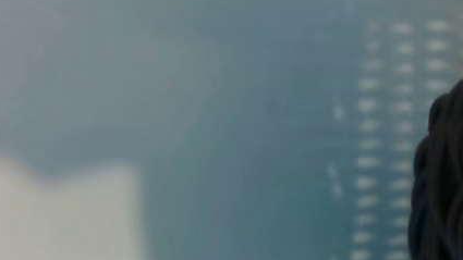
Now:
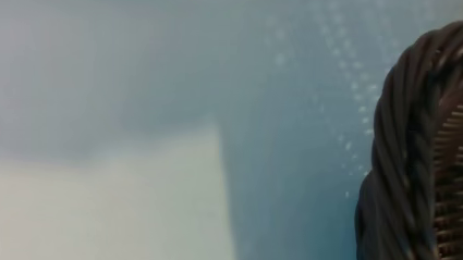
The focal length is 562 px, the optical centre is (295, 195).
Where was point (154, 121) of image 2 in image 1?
out of view
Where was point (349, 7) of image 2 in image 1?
out of view
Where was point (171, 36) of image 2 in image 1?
out of view
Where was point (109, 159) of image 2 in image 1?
out of view
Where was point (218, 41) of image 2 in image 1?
out of view
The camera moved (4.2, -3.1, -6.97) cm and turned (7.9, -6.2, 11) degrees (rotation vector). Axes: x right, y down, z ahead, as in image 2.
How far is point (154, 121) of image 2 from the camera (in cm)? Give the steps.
Same point in image 1: out of view, so can't triangulate
Depth ≈ 21.4 cm
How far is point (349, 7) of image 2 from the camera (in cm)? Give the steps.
Same point in image 1: out of view, so can't triangulate
Depth ≈ 22.3 cm
